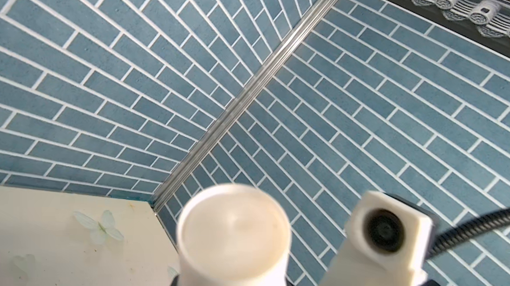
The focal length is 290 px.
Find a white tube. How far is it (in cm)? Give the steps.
Location: (234, 229)
Opposite edges: (180, 269), (285, 269)
Size in pixels = 285 - 180 = 105 px
Actual size ≈ 2.1 cm
Distance from the camera = focal length × actual size / size in pixels = 290 × 2.1 / 105 = 5.8 cm
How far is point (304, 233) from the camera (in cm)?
70.6
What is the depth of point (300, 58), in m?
0.841
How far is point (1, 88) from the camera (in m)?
0.455
